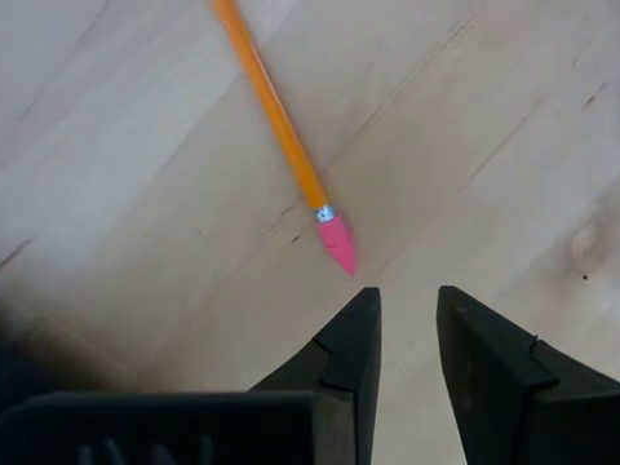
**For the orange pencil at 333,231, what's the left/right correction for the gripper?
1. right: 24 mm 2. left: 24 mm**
2

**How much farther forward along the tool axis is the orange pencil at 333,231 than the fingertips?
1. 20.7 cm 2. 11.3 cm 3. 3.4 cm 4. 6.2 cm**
4

